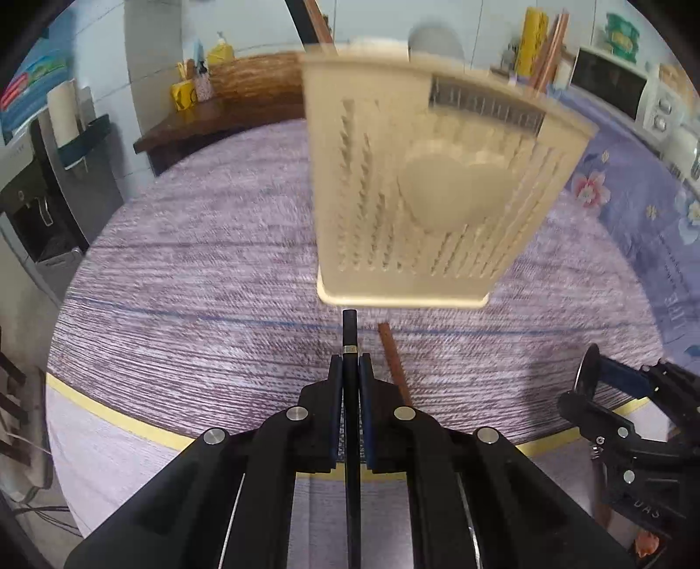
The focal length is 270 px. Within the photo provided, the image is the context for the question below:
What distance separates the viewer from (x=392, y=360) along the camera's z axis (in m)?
0.16

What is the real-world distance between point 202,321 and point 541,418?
254 millimetres

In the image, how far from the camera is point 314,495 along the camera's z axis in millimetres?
114

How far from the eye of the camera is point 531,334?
0.18 metres

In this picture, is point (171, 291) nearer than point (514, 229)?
No

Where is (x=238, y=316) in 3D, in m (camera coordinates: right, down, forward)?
(-0.079, 0.016, 0.178)

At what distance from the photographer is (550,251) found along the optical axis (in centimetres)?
24.3

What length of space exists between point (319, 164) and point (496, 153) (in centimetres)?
7.7

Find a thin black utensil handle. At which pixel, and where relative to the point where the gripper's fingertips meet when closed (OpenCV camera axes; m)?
[350, 332], offset (0.000, -0.017, -0.005)

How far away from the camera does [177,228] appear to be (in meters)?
0.23

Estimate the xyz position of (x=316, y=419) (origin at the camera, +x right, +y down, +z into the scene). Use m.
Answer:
(-0.011, 0.039, 0.077)

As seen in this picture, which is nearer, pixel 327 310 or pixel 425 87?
pixel 425 87

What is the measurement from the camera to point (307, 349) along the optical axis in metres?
0.17

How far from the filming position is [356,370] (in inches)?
4.43

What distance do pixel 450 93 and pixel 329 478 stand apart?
18.6 centimetres

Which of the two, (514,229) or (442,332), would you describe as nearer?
(514,229)

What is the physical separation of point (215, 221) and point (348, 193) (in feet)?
0.60

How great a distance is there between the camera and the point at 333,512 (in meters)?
0.11
